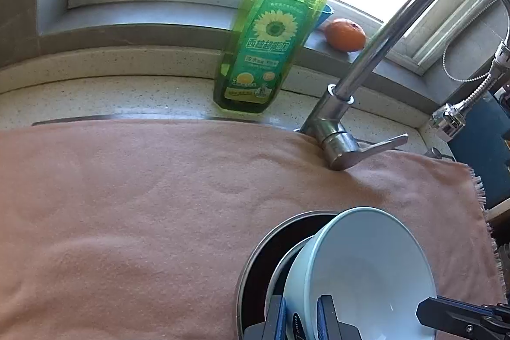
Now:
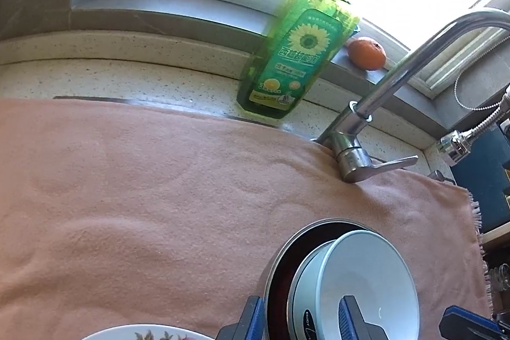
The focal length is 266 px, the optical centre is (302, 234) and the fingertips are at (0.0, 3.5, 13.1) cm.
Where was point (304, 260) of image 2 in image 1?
[283, 258]
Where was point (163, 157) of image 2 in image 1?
[138, 169]
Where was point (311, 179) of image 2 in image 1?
[294, 171]
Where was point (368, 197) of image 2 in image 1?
[359, 183]
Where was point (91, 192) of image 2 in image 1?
[70, 214]
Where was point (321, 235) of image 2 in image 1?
[303, 230]
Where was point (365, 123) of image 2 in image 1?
[347, 106]
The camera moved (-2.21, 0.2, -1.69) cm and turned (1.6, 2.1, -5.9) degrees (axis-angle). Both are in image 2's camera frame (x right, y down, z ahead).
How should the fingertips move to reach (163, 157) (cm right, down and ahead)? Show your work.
Same point in image 1: (138, 169)
Lens distortion: too large to triangulate
Estimated depth ≈ 22.5 cm
Right of the camera ≈ -13.4 cm
Down from the camera ≈ -7.4 cm
From the fingertips = (right, down, depth) - fingertips = (-13.4, -7.4, 22.5) - (0.0, 3.5, 13.1) = (-13.4, -10.9, 9.4) cm
Between the fingers? no
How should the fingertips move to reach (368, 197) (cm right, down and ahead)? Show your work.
Same point in image 1: (359, 183)
Lens distortion: small
Corrected for the turn = (359, 183) rotated by (-1.6, -2.1, 5.9) degrees = (353, 197)
Parallax in x = 353 - 368 = -15 px
Pixels from centre = 353 - 302 = 51 px
Depth = (focal length * move right - pixels from centre * move ahead) / parallax = (266 * (-2.21) - 51 * (-1.69)) / (-15) = (-587.86 - (-86.19)) / (-15) = -501.67 / (-15) = 33.4 cm
Right of the camera ≈ 8.6 cm
Down from the camera ≈ -4.8 cm
From the fingertips = (right, down, depth) - fingertips = (8.6, -4.8, 33.4) - (0.0, 3.5, 13.1) = (8.6, -8.3, 20.3) cm
Between the fingers? no
